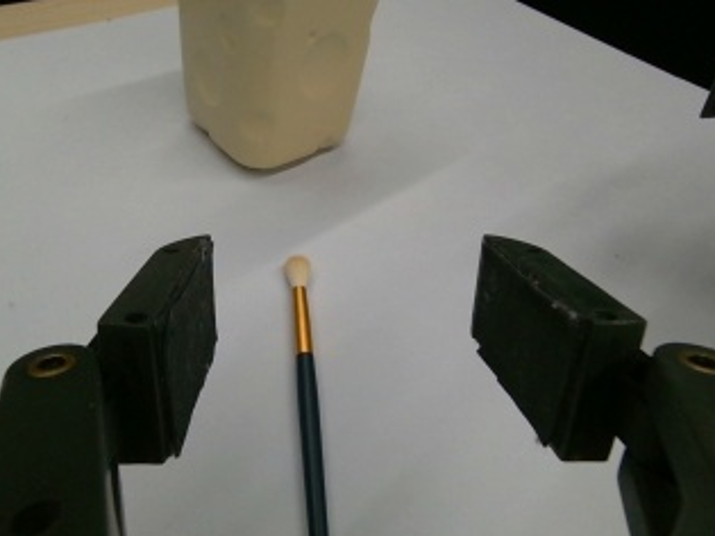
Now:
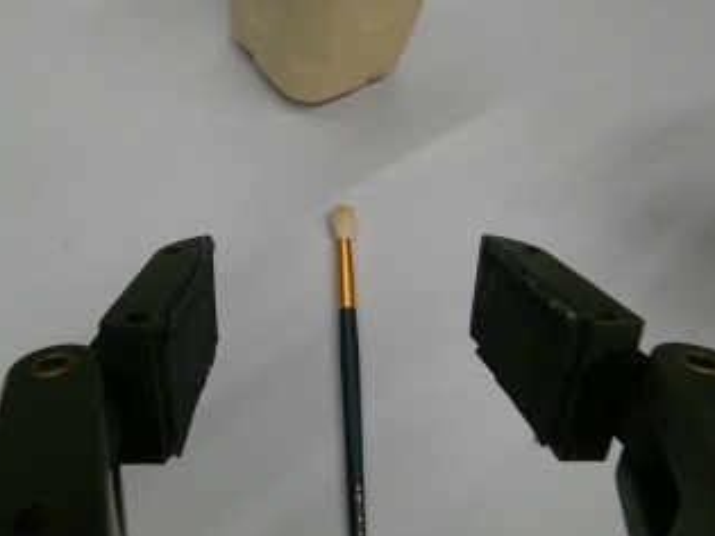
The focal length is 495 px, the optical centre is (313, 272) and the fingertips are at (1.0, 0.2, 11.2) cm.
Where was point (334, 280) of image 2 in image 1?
[291, 327]
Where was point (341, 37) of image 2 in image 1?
[284, 102]
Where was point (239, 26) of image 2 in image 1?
[194, 107]
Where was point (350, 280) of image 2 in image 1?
[307, 326]
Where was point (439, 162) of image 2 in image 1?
[393, 216]
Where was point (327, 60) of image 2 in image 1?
[274, 124]
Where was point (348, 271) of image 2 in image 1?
[304, 318]
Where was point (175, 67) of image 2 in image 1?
[135, 147]
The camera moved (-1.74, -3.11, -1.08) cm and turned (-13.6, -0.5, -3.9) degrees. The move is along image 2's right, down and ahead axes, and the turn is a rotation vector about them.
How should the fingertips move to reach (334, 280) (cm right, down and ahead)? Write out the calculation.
Same point in image 1: (291, 327)
Lens distortion: small
Without the rotation = (291, 327) rotated by (13.6, 0.5, 3.9) degrees = (296, 208)
Shift in y = 208 - 280 = -72 px
Pixels from centre = 208 - 272 = -64 px
Depth = (focal length * move down - pixels from centre * move ahead) / shift = (495 * (-3.11) - (-64) * (-1.08)) / (-72) = (-1539.45 - 69.12) / (-72) = -1608.57 / (-72) = 22.3 cm
Right of the camera = (x - centre x) * depth / focal length = (334 - 313) * 22.3 / 495 = 0.9 cm
Down from the camera = (y - centre y) * depth / focal length = (280 - 272) * 22.3 / 495 = 0.4 cm
Offset = (right, down, depth) - fingertips = (0.9, 0.4, 22.3) - (1.0, 0.2, 11.2) = (-0.1, 0.2, 11.1) cm
Is that point where the fingertips would close? no
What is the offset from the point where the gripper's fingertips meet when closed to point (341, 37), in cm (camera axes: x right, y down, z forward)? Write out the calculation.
Same point in image 1: (284, 102)
Lens distortion: small
Without the rotation = (284, 102) rotated by (13.6, 0.5, 3.9) degrees = (302, -46)
Shift in y = -46 - 37 = -83 px
Pixels from centre = -46 - 272 = -318 px
Depth = (focal length * move down - pixels from centre * move ahead) / shift = (495 * (-3.11) - (-318) * (-1.08)) / (-83) = (-1539.45 - 343.44) / (-83) = -1882.89 / (-83) = 22.7 cm
Right of the camera = (x - centre x) * depth / focal length = (341 - 313) * 22.7 / 495 = 1.3 cm
Down from the camera = (y - centre y) * depth / focal length = (37 - 272) * 22.7 / 495 = -10.8 cm
Offset = (right, down, depth) - fingertips = (1.3, -10.8, 22.7) - (1.0, 0.2, 11.2) = (0.3, -11.0, 11.5) cm
Is that point where the fingertips would close? no
